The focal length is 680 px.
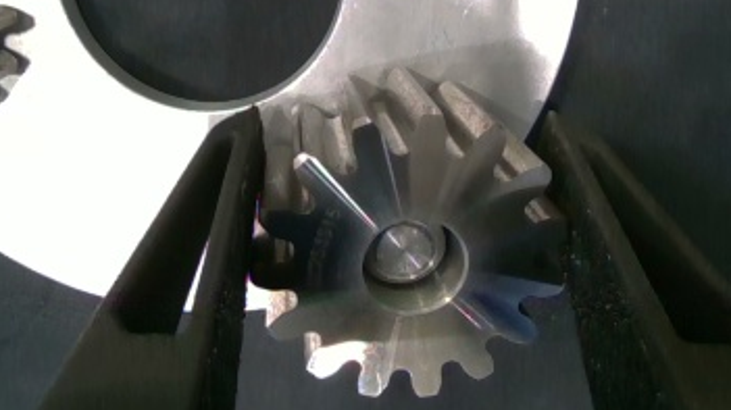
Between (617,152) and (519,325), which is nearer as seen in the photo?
(519,325)

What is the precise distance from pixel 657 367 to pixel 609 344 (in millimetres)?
14

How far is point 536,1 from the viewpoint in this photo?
0.404 feet

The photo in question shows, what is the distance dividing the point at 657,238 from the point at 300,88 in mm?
67

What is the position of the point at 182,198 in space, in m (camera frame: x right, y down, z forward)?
(-0.026, -0.001, 0.094)

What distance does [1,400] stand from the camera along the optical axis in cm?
15.3

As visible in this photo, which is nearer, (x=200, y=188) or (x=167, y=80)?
(x=200, y=188)

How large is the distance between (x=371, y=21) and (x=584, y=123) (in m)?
0.050

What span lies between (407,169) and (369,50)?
0.033 m

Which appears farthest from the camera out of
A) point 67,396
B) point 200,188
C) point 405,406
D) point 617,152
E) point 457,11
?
point 405,406

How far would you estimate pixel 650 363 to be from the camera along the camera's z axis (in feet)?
0.258

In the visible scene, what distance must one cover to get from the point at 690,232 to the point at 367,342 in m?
0.086

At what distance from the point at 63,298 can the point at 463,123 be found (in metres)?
0.093

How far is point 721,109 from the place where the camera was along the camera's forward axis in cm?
14.3

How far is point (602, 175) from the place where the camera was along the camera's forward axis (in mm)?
106

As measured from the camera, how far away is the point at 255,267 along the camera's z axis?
0.105 meters

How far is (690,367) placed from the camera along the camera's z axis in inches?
3.00

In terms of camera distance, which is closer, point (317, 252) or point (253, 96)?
point (317, 252)

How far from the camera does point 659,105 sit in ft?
0.463

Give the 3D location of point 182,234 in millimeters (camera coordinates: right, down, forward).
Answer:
(-25, 4, 90)

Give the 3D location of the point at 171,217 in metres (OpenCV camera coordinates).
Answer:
(-0.026, 0.002, 0.091)

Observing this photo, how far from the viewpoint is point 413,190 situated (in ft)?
0.340

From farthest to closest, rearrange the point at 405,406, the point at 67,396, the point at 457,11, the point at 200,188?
the point at 405,406 > the point at 457,11 > the point at 200,188 > the point at 67,396
